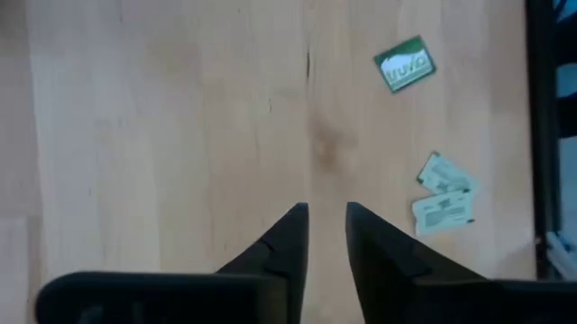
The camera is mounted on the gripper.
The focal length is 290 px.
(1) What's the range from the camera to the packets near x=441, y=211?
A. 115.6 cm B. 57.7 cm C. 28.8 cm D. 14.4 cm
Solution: C
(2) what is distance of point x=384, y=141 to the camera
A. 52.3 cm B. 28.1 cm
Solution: B
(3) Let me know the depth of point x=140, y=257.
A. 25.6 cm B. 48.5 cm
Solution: A
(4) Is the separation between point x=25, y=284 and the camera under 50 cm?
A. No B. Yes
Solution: B
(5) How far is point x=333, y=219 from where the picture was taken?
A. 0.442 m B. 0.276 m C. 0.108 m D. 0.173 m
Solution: B
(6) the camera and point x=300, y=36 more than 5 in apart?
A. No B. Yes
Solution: B
